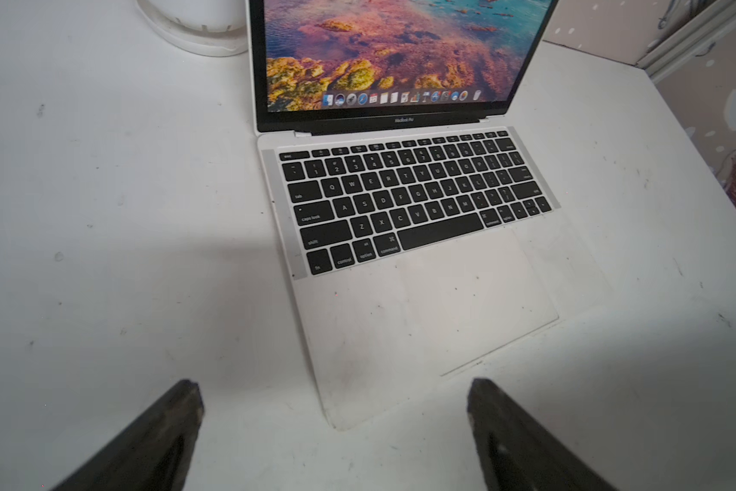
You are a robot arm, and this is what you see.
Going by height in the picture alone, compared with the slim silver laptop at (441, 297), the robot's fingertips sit lower.
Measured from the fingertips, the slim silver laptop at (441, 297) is 7 inches away.
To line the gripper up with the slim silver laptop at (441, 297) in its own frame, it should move 3 inches right and 3 inches down.
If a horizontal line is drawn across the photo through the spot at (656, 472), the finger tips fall above it.
